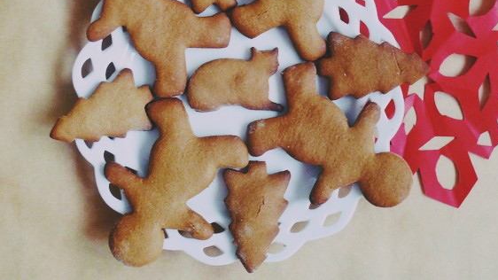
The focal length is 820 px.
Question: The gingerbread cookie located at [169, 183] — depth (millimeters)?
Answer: 498 mm

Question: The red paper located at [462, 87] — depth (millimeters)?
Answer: 566 mm

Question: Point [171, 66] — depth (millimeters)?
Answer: 505 mm

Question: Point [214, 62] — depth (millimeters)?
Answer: 510 mm

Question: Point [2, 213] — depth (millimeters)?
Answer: 519 mm

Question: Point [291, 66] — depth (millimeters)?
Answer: 520 mm

